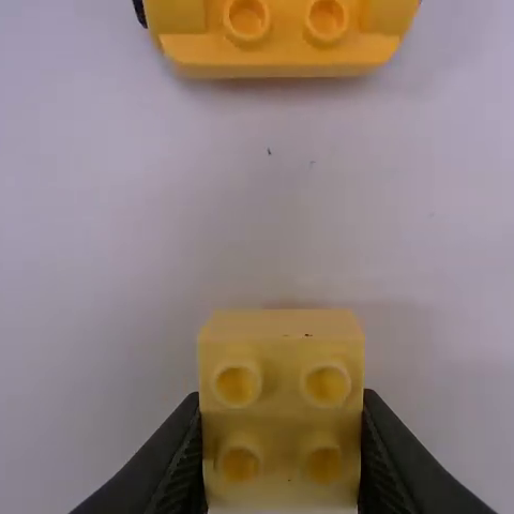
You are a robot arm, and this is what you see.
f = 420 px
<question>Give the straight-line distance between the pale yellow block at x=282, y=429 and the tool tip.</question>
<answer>about 0.6in</answer>
